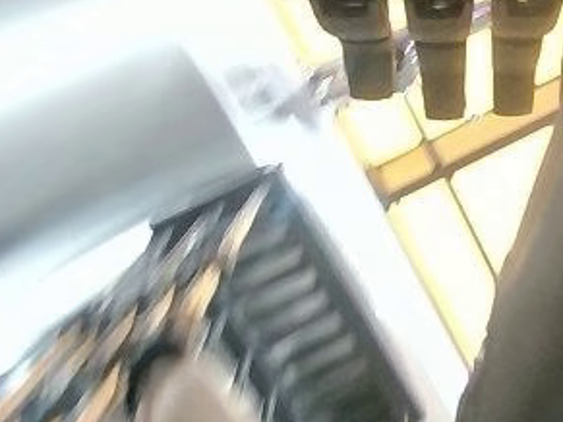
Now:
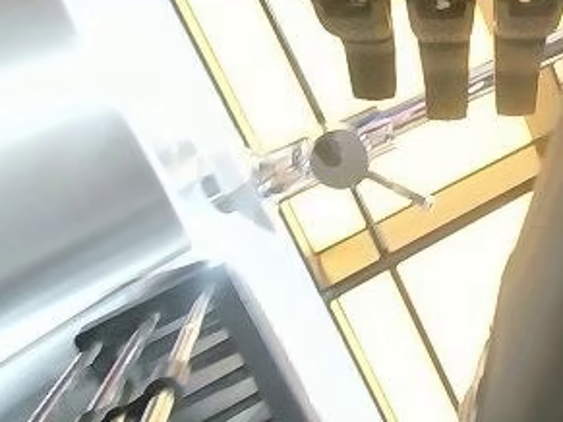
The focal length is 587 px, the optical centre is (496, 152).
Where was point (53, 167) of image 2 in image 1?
[122, 77]
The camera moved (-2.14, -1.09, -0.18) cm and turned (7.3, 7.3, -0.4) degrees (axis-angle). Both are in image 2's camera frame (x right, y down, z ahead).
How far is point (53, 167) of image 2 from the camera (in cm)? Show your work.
In image 1: (122, 77)
Lens distortion: small
Corrected for the turn = (122, 77) rotated by (-7.3, -7.3, 0.4) degrees = (11, 146)
Parallax in x = 11 − 53 = -42 px
Pixels from centre = 11 − 496 = -485 px
Depth = (focal length × move right − pixels from centre × move ahead) ÷ parallax = (587 × (-2.14) − (-485) × (-0.18)) ÷ (-42) = (-1256.18 − 87.3) ÷ (-42) = -1343.48 ÷ (-42) = 32.0 cm
